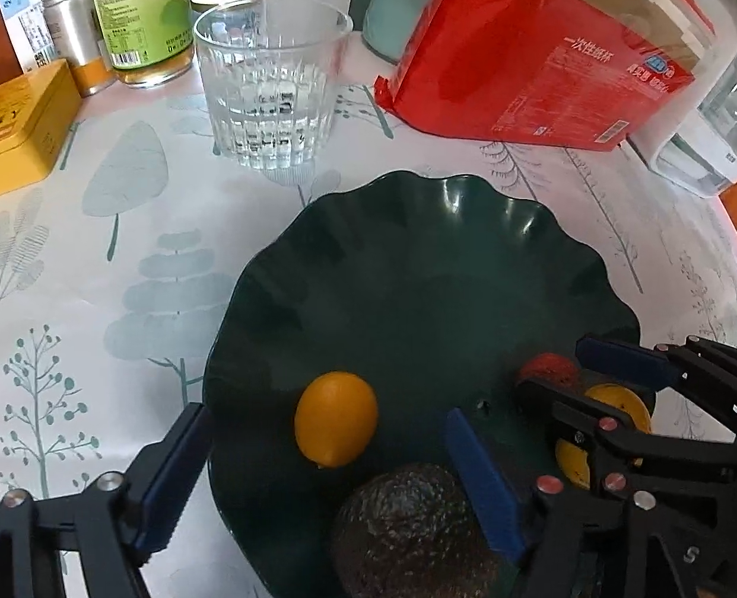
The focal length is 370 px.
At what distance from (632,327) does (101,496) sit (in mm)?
261

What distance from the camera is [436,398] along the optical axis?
0.162 metres

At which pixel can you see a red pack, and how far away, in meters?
(553, 67), 0.176 meters

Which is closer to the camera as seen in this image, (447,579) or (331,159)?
(447,579)

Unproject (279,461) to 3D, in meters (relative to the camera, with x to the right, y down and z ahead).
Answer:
(-0.033, 0.063, 0.129)

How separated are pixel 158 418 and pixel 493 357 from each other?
0.163m

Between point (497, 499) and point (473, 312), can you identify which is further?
point (473, 312)

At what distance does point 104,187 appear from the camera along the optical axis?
17.6 cm

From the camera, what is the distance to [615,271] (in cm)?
23.8

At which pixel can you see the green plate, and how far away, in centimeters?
(417, 268), 18.5 centimeters

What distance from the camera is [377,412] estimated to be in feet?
0.460

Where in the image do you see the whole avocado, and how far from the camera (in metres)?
(414, 547), 0.086 metres

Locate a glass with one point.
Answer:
(272, 90)

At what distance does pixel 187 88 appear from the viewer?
226 mm

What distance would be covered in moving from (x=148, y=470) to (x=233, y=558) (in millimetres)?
86

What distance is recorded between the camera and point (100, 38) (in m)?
0.173

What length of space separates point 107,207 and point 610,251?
0.358 meters

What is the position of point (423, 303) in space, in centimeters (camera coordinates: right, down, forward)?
(2.7, 0.2, 18.0)

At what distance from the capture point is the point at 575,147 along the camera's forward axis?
0.291 m

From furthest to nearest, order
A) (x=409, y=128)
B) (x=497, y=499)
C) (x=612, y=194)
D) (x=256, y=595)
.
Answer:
(x=612, y=194)
(x=409, y=128)
(x=256, y=595)
(x=497, y=499)

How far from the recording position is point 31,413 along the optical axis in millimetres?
117
